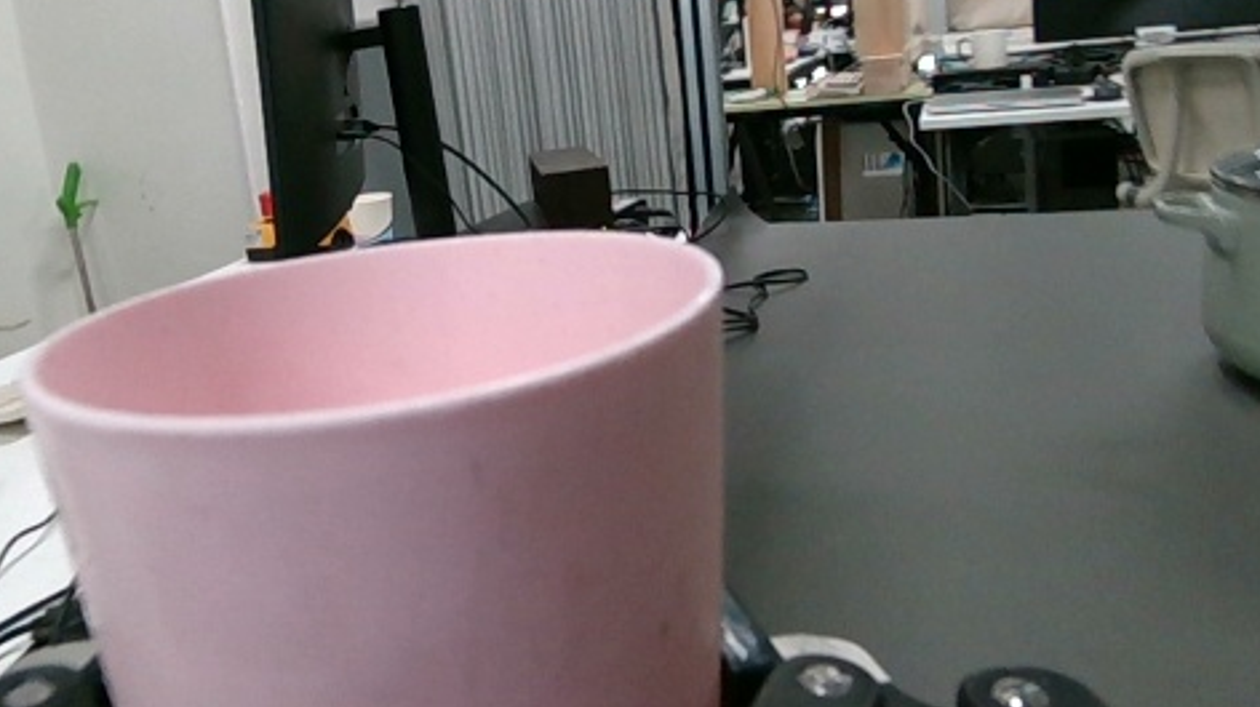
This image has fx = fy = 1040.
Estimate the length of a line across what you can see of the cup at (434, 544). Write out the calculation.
Actual span ≈ 6.1 cm
Edges: (68, 544), (722, 544)
Span in the image = 722 − 68 = 654 px
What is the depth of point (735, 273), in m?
1.135
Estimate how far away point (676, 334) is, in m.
0.091
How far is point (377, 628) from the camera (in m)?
0.080
